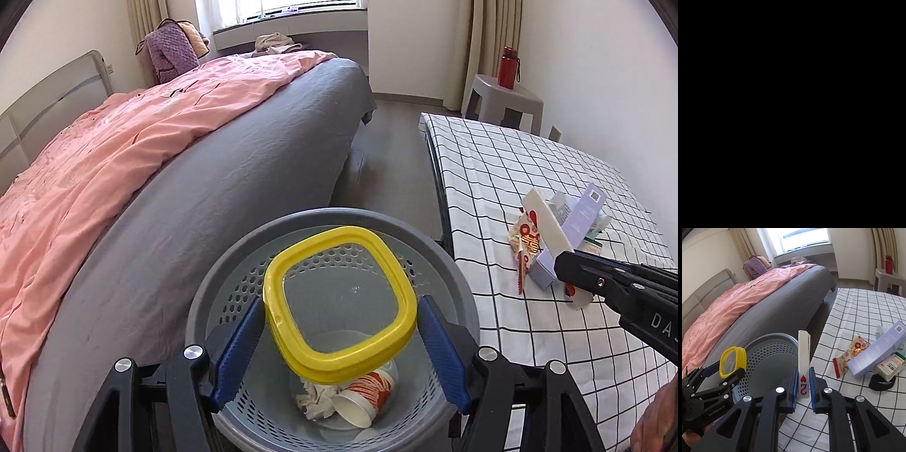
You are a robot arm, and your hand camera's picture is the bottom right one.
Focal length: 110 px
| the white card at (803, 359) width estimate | 13 millimeters. |
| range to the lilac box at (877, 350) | 159 millimeters. |
